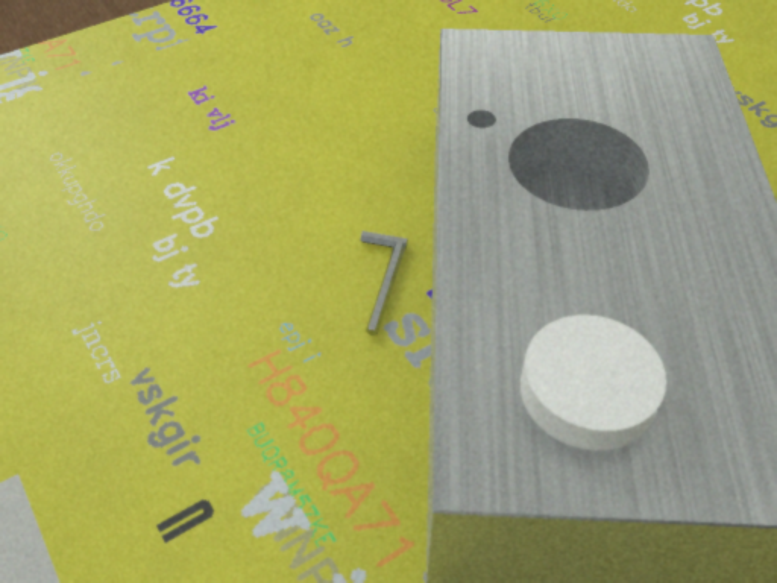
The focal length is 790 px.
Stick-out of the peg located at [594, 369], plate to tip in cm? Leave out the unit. 1
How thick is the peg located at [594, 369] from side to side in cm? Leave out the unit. 3
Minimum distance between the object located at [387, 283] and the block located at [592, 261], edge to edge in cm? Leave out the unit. 1
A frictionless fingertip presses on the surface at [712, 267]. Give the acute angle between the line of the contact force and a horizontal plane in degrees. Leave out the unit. 90
